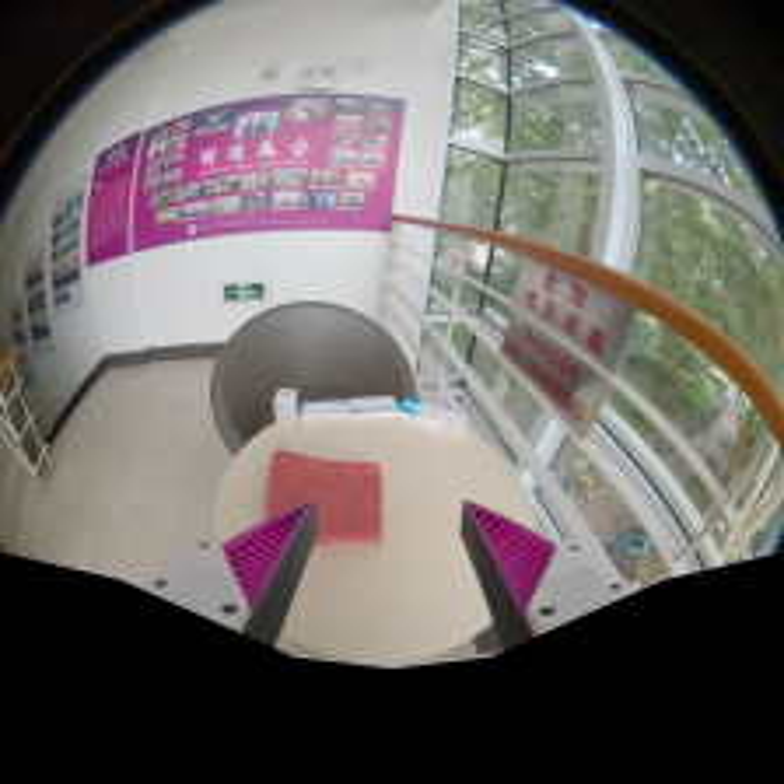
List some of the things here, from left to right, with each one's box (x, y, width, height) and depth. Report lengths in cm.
gray chair: [210, 301, 206, 151], 126.7 cm
green exit sign: [224, 284, 38, 17], 213.9 cm
red cloth: [266, 452, 116, 94], 48.0 cm
white box: [273, 388, 25, 39], 62.7 cm
white toothpaste box: [301, 399, 49, 21], 69.2 cm
white toothpaste box: [350, 396, 49, 24], 72.1 cm
white toothpaste box: [399, 399, 67, 39], 70.7 cm

